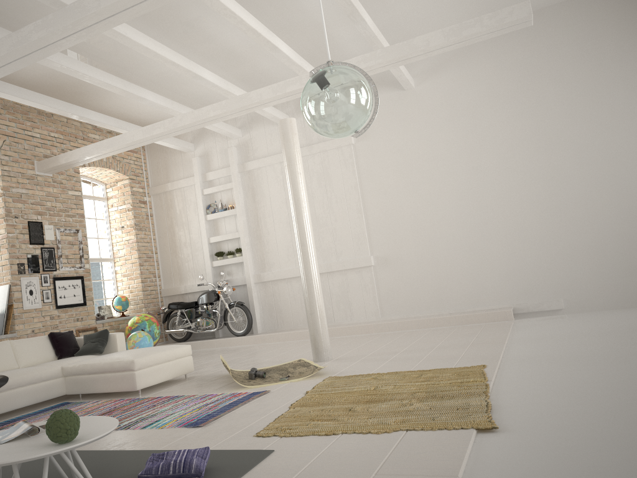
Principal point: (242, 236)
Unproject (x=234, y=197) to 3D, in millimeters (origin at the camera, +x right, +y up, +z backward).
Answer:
(-160, 783, -11277)

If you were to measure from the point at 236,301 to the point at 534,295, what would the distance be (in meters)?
5.09

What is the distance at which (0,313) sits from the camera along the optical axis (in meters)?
8.49

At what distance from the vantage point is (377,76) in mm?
9992

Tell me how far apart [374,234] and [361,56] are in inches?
153

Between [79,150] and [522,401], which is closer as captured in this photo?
[522,401]

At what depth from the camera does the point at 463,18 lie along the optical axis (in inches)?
345

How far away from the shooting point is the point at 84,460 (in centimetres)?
362

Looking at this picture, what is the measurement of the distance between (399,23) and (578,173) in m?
3.59

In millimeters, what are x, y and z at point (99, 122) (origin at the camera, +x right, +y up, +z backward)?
(-2370, 1888, -9202)

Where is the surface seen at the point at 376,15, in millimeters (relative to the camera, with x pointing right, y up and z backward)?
(2010, 3287, -8280)

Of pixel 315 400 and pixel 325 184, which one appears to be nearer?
pixel 315 400

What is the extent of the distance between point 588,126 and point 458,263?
2.82m

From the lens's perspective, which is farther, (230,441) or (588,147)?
(588,147)

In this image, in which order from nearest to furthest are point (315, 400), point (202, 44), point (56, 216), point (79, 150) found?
point (315, 400) → point (202, 44) → point (79, 150) → point (56, 216)

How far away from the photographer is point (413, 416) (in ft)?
11.9

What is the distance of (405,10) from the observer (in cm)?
823

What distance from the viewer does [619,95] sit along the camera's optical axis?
8.28 metres

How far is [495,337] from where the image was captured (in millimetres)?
6834

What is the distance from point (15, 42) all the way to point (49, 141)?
4836 mm

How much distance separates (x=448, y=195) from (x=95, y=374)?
6.40 m

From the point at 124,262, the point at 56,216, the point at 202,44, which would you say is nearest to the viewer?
the point at 202,44

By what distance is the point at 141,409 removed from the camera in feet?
17.2
